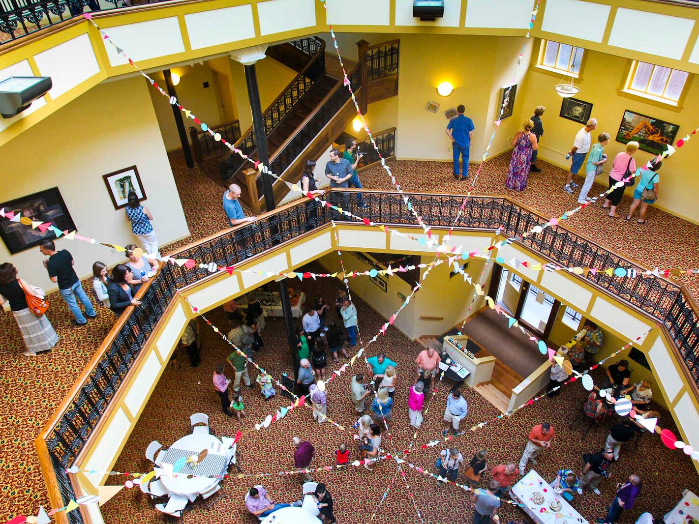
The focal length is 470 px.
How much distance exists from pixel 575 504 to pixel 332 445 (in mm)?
4377

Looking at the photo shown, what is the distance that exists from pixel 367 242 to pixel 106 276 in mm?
4506

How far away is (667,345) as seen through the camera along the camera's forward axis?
6057mm

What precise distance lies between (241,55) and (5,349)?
529 centimetres

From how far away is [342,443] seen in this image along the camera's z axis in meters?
8.91

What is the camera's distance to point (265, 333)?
11.6 m

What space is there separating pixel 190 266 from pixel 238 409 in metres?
4.02

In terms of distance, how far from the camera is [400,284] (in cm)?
1137

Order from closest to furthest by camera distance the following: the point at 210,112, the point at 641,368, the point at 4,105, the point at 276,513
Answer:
1. the point at 4,105
2. the point at 276,513
3. the point at 641,368
4. the point at 210,112

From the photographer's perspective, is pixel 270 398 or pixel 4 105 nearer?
pixel 4 105

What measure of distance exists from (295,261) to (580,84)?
21.3 feet

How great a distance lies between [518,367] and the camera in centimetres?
1092

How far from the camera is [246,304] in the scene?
1162 centimetres

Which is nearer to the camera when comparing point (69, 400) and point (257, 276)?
point (69, 400)

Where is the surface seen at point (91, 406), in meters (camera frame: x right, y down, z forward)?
(-2.79, 1.56, 5.15)

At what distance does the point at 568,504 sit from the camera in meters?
7.71

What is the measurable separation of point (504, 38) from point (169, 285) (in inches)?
304

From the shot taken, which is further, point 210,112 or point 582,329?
point 210,112

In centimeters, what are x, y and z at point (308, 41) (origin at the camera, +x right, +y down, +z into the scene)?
(-90, -489, 1044)

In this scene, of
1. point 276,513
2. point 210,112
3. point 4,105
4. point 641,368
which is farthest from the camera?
point 210,112

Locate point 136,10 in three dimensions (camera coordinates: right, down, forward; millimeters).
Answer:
(-2752, -3248, 6140)

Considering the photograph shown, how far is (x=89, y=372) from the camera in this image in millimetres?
5054

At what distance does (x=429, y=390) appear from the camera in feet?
33.1
